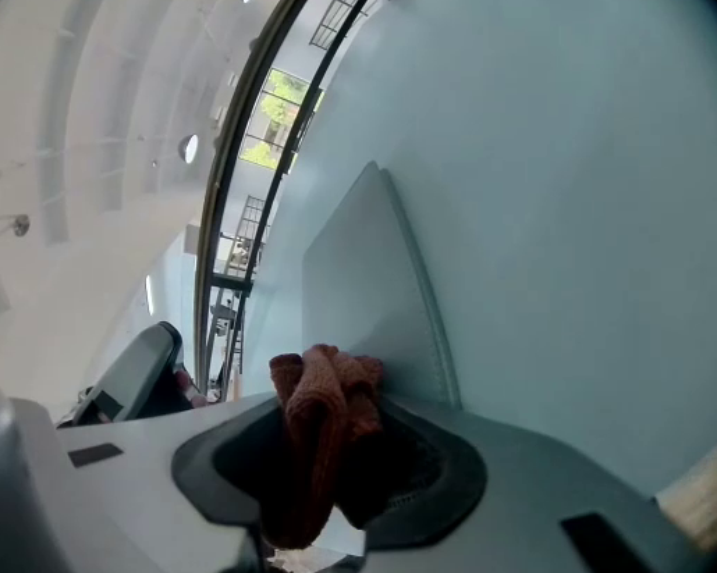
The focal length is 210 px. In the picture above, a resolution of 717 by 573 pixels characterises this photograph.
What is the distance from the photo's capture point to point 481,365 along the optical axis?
7.8cm

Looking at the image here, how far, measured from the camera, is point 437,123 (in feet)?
0.40

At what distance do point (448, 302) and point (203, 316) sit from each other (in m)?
1.19

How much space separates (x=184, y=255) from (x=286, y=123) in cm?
481.5

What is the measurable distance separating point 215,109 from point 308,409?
23.201ft

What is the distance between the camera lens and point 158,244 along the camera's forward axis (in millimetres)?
2769

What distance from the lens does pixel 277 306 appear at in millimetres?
371

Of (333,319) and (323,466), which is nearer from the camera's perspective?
(323,466)

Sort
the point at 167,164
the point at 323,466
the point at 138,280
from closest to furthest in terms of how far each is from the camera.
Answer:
the point at 323,466, the point at 138,280, the point at 167,164

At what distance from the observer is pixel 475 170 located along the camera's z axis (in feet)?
0.32

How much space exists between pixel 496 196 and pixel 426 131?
8.5 centimetres

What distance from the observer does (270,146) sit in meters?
5.25

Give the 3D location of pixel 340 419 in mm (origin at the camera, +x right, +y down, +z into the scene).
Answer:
(-6, 49, 69)

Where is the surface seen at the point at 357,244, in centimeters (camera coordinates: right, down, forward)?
(-0.1, -3.3, 15.9)

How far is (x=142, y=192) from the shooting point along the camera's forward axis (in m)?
2.89

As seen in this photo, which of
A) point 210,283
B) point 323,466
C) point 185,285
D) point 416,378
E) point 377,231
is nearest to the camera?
point 323,466

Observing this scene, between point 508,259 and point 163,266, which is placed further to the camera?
point 163,266

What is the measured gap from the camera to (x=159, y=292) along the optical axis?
12.853ft

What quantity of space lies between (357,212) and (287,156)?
72.1 cm

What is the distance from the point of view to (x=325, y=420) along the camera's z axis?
6.9 cm

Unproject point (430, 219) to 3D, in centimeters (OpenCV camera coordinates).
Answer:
(4.2, -3.9, 11.7)

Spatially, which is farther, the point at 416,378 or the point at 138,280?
the point at 138,280

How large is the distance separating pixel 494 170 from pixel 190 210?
5802 millimetres
